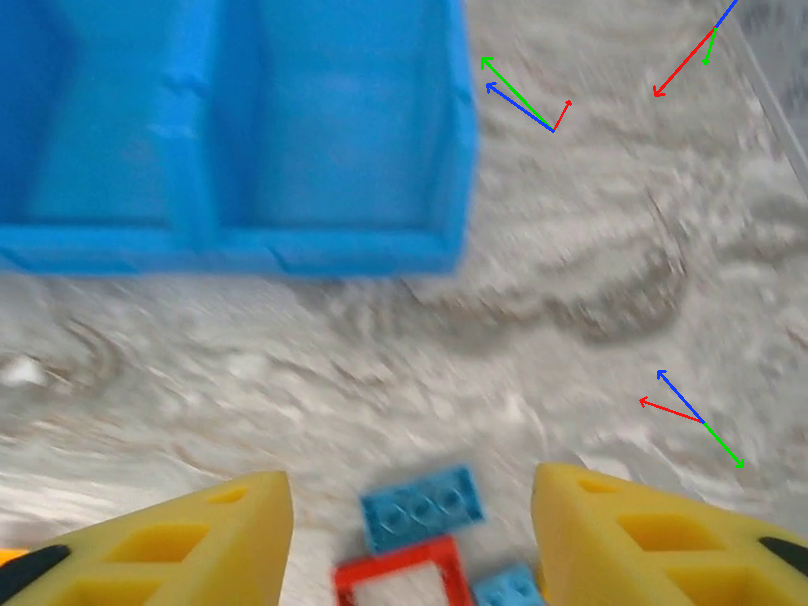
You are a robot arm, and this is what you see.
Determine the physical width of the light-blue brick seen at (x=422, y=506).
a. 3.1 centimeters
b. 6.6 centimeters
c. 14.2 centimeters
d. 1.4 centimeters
a. 3.1 centimeters
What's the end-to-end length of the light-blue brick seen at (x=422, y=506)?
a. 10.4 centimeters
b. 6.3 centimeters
b. 6.3 centimeters
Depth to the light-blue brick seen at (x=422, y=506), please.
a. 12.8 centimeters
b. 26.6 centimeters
b. 26.6 centimeters
